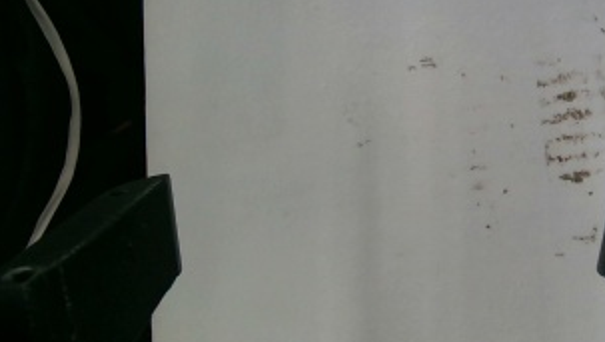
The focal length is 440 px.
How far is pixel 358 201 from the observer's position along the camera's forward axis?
0.239 m

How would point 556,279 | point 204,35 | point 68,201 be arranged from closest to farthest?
1. point 556,279
2. point 204,35
3. point 68,201

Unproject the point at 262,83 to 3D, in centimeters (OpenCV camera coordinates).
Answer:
(-2.2, -5.0, 25.1)

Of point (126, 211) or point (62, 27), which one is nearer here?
point (126, 211)

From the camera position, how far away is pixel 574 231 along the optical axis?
0.224 metres

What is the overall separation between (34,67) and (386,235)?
0.288m

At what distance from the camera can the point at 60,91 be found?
0.354 meters

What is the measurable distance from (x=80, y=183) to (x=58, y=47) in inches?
4.31

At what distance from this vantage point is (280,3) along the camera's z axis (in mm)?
253

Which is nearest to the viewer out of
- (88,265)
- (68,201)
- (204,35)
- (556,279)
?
(88,265)

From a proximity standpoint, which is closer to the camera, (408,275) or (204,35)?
(408,275)

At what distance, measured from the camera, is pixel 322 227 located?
0.240 m

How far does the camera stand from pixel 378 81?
24.3 cm

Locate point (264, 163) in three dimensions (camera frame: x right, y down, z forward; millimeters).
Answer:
(-20, -5, 247)

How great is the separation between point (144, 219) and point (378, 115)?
17.7cm

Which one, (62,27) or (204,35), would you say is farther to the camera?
(62,27)

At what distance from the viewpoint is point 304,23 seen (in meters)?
0.251

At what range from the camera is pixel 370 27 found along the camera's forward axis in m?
0.246

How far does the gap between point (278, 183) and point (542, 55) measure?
16.6 cm

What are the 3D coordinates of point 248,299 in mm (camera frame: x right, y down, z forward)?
(-29, 69, 241)

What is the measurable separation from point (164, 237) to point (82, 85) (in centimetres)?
32.8

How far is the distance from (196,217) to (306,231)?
0.062m

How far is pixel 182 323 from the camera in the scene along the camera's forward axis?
24.4cm
